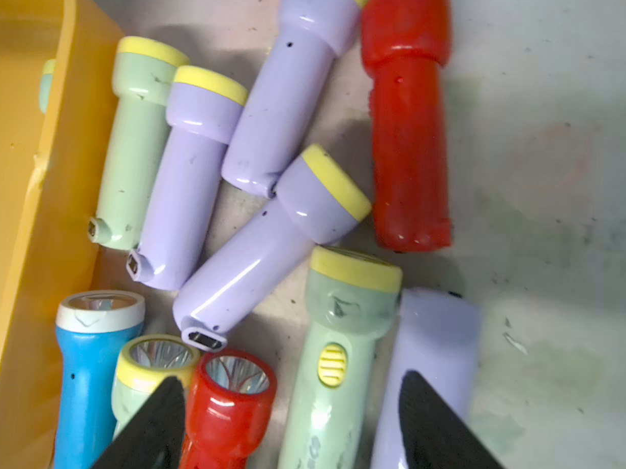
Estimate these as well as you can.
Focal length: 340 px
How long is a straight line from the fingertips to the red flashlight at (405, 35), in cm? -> 15.2 cm
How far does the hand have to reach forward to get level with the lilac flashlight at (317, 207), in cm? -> 8.7 cm
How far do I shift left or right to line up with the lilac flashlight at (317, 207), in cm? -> 1.6 cm right
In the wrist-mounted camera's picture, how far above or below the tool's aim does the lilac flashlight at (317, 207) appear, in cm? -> 0.5 cm up
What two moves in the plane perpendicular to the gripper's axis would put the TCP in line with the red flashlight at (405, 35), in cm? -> 5.8 cm right; 7.7 cm up
